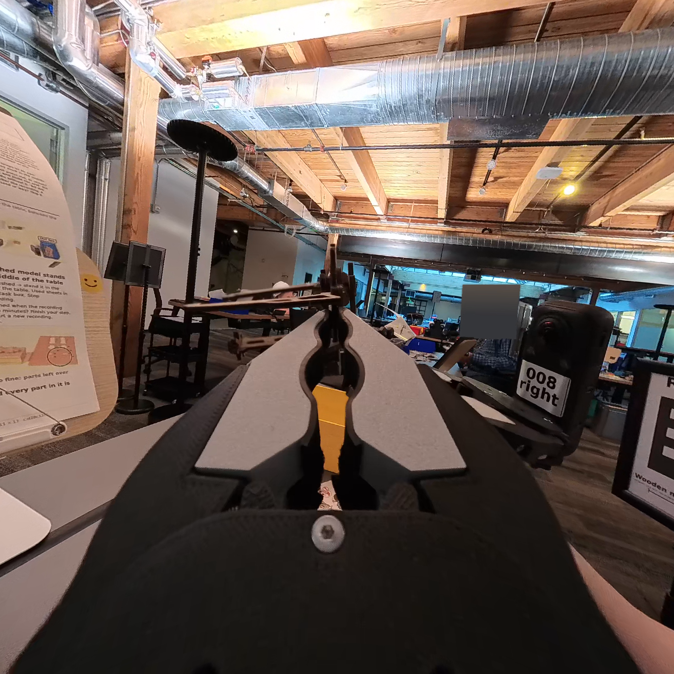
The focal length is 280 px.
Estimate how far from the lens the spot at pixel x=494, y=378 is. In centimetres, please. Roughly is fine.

185

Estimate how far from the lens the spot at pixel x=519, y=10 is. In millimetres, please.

2160

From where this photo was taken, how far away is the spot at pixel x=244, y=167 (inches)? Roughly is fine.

161

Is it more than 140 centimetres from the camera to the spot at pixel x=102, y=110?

Yes.

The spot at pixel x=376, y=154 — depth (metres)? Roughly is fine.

4.47

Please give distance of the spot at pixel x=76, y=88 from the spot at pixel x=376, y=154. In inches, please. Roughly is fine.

144

